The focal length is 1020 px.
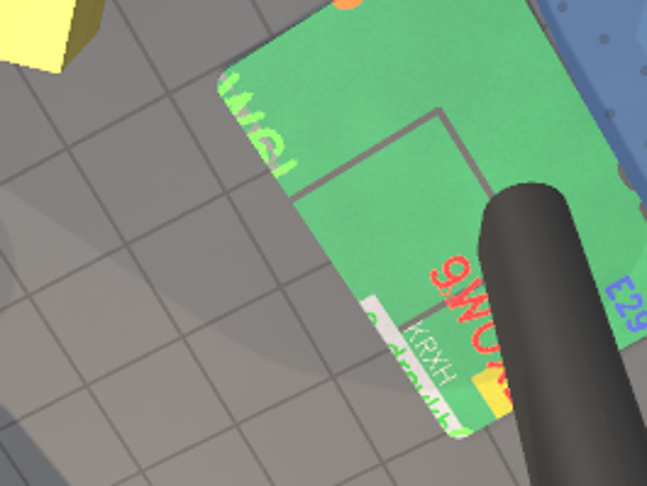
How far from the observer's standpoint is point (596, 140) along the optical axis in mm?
187

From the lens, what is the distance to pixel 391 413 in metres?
0.205

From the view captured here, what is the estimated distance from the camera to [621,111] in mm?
188

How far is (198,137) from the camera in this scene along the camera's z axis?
183 millimetres

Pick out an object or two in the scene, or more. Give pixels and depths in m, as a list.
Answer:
- card (426, 152): 0.185 m

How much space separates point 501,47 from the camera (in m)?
0.179
